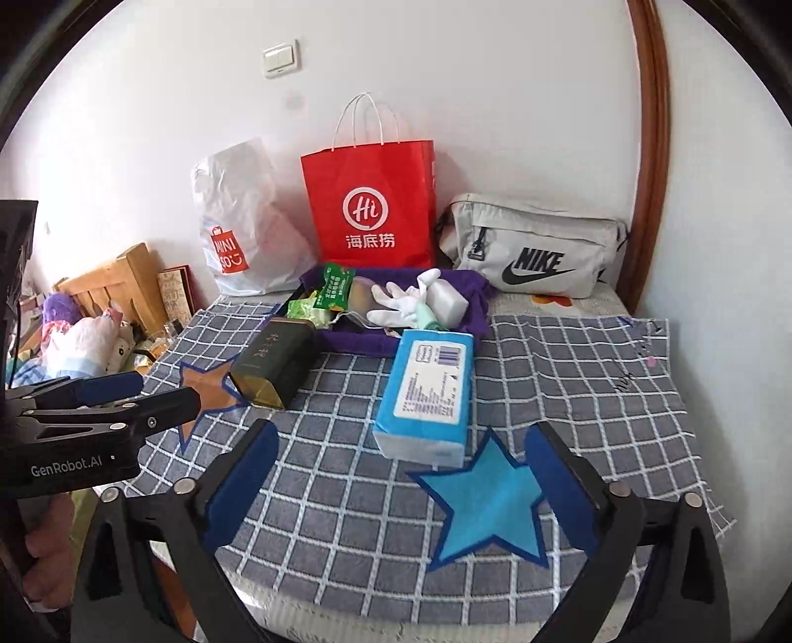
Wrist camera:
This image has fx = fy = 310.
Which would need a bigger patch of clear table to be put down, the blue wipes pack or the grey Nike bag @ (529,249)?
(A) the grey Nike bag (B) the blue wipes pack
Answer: (A)
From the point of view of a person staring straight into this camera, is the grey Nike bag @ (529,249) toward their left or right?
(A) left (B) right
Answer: (A)
